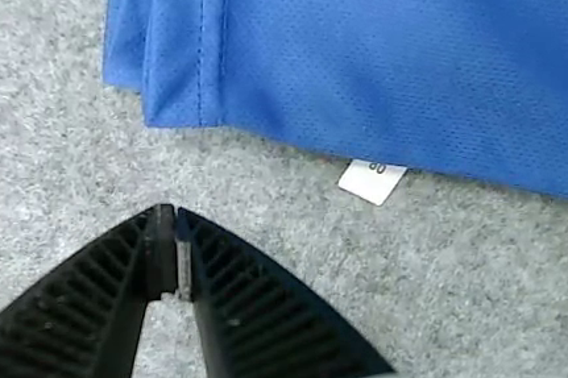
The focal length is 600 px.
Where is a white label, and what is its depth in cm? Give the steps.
Location: (372, 181)
Edge pixels: (348, 165), (394, 188)
Size in pixels = sqrt((394 - 348)^2 + (188 - 165)^2) = 51 px
True size ≈ 1.4 cm
Distance = focal length * true size / size in pixels = 600 * 1.4 / 51 = 16.5 cm
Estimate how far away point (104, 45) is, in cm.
15.0
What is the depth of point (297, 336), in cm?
8.6
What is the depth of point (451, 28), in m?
0.14
